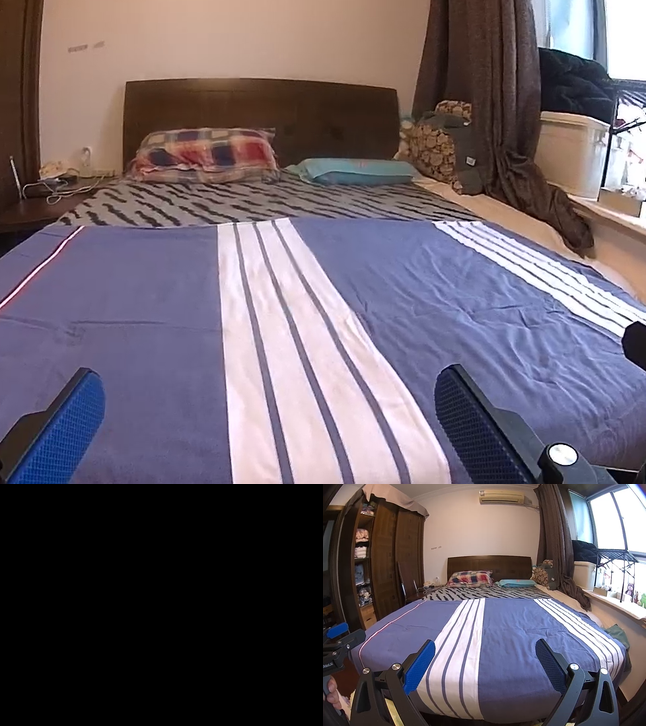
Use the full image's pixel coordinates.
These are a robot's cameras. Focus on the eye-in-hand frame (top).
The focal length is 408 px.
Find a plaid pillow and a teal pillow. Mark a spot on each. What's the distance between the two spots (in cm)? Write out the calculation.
Plaid pillow: pixel (206, 152), depth ≈ 170.5 cm
Teal pillow: pixel (354, 170), depth ≈ 176.2 cm
Difference across the image ≈ 65.3 cm
Depth difference = 176.2 − 170.5 = 5.7 cm
Total distance = √(difference across the image² + depth difference²) = √(65.3² + 5.7²) = 65.5 cm
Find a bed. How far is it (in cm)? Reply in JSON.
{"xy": [138, 332], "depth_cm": 54.8}
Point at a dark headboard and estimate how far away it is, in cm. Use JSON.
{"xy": [257, 111], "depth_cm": 200.5}
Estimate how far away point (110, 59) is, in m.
1.889
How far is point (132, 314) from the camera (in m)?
0.593
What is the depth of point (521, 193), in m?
1.368
